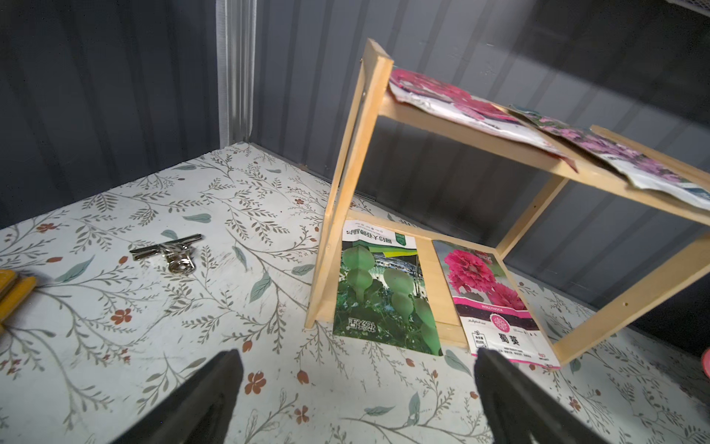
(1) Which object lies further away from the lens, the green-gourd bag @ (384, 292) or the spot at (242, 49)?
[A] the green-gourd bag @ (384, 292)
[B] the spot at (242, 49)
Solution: B
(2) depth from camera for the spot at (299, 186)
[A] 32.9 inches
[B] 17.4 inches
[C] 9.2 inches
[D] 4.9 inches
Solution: B
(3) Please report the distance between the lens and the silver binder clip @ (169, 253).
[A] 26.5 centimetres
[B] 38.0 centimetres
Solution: A
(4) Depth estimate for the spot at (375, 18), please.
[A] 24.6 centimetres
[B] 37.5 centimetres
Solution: B
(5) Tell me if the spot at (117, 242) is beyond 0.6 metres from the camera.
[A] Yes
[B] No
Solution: B
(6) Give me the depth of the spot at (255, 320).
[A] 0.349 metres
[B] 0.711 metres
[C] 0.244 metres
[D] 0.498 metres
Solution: C
